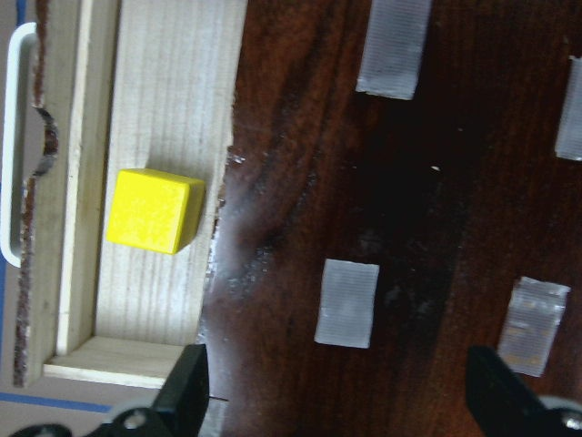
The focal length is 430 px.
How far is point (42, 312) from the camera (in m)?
0.287
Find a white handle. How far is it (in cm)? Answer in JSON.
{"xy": [23, 40], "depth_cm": 27.5}
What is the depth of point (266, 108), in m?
0.238
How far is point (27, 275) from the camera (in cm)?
26.8
